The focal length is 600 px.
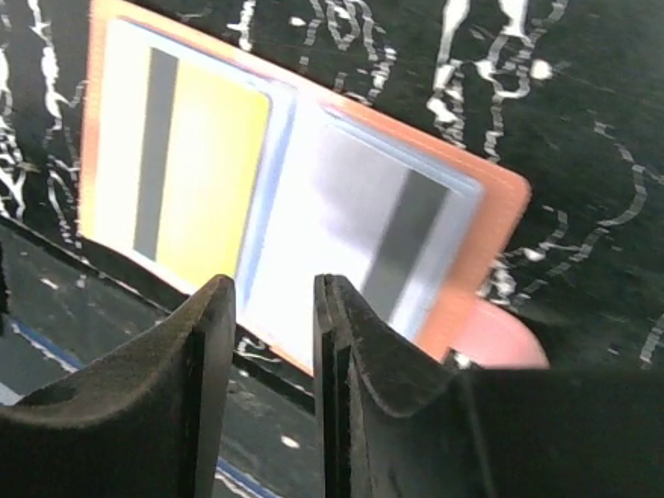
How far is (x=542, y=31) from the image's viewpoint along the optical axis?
0.479ft

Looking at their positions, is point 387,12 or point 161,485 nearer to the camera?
point 161,485

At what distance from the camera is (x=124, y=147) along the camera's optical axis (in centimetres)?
22.0

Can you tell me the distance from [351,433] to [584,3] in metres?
0.120

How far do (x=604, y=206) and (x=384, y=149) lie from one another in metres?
0.060

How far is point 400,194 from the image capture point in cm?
17.4

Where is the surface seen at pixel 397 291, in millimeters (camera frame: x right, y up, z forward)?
(20, -13, 188)

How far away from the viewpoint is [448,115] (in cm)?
16.6

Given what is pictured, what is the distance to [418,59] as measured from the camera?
0.536 feet

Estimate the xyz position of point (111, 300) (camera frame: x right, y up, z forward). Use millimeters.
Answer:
(-106, -25, 283)

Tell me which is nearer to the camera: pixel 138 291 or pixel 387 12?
pixel 387 12

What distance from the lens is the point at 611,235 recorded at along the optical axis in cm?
15.9

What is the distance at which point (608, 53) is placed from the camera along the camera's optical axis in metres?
0.142

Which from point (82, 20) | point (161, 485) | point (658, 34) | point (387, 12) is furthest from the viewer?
point (82, 20)

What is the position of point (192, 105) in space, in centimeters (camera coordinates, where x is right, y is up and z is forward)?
(-4.7, 4.9, 19.8)

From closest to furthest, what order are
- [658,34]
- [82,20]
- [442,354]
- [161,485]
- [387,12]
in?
[161,485] < [658,34] < [387,12] < [442,354] < [82,20]

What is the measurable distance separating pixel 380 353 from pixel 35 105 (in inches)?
8.67

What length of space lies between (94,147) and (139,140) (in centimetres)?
2.6

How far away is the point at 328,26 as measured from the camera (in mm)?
171

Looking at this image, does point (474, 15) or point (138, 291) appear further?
point (138, 291)

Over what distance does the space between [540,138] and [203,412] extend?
0.363 ft

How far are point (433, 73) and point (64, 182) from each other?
0.583ft

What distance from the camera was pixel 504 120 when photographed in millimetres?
160
